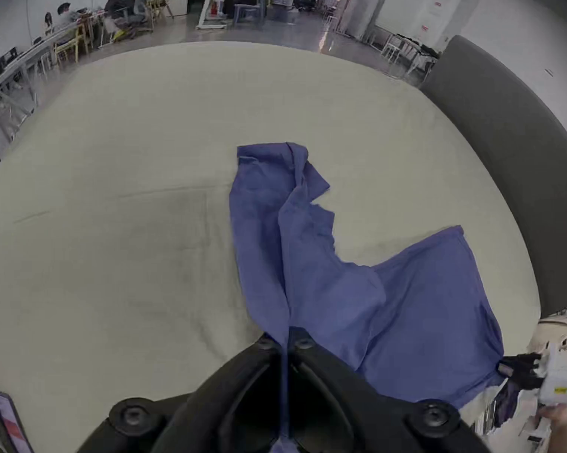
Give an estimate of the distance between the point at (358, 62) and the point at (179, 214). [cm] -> 396.2 cm
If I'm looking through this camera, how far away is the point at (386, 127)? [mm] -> 544 mm
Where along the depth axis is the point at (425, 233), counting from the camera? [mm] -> 372 mm
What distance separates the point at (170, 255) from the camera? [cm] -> 25.0 cm
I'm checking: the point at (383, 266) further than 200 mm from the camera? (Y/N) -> Y
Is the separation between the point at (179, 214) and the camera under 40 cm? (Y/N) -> Y
